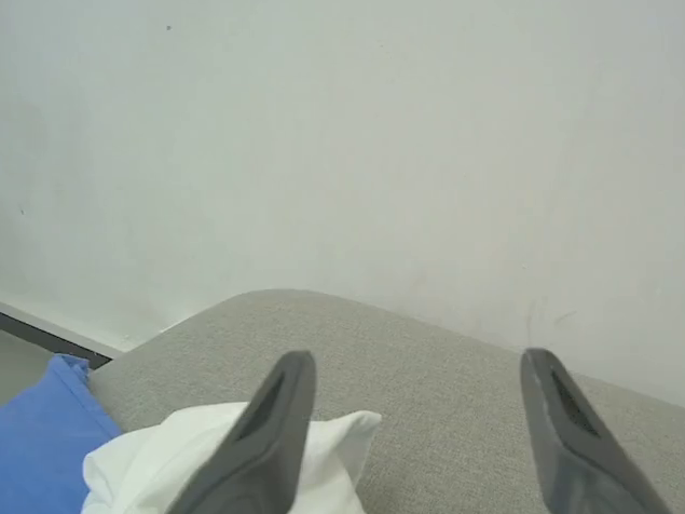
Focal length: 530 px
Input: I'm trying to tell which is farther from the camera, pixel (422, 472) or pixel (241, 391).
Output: pixel (241, 391)
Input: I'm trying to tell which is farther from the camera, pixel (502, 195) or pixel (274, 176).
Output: pixel (274, 176)
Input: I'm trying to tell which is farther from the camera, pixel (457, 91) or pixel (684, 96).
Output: pixel (457, 91)
